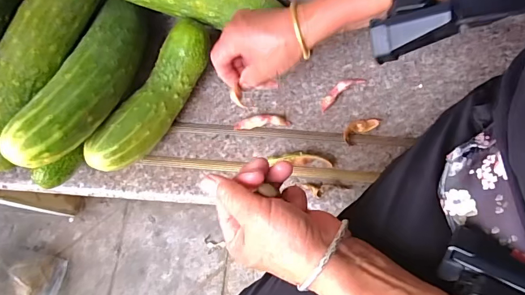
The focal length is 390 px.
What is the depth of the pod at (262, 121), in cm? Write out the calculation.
Opposite edges: (234, 125), (289, 122)
Real size ≈ 7.1 cm
Size in pixels = √((289 - 234)² + (125 - 122)²) = 55 px
Distance from the camera = focal length · real size / size in pixels = 390 · 7.1 / 55 = 50.3 cm
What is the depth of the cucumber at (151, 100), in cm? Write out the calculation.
Opposite edges: (208, 29), (101, 172)
Real size ≈ 21.6 cm
Size in pixels = √((208 - 101)² + (172 - 29)²) = 179 px
Distance from the camera = focal length · real size / size in pixels = 390 · 21.6 / 179 = 47.1 cm
